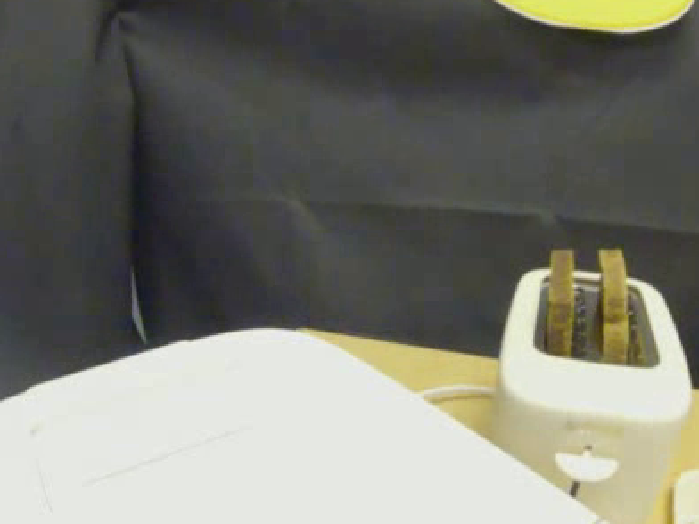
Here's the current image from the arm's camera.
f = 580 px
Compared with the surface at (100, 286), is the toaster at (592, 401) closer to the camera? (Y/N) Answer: Y
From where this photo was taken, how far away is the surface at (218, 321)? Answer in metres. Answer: 0.890 m
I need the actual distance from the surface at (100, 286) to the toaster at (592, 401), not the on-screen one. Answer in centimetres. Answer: 76.8 cm
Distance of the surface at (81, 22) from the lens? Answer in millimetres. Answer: 745 mm
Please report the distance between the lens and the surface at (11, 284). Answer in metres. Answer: 0.713 m
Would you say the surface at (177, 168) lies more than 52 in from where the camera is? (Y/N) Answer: N
